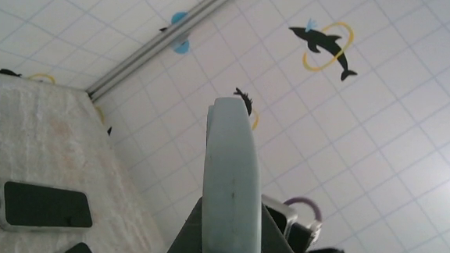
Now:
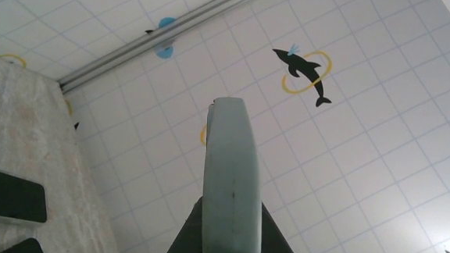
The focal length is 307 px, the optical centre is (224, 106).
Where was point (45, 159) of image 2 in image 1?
[84, 168]
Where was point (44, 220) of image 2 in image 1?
[90, 225]
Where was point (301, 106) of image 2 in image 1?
[325, 82]
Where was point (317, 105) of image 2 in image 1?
[342, 79]
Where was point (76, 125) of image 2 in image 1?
[109, 130]
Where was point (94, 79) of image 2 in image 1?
[119, 83]
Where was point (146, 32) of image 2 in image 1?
[160, 30]
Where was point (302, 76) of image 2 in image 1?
[323, 51]
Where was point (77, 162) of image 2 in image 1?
[114, 165]
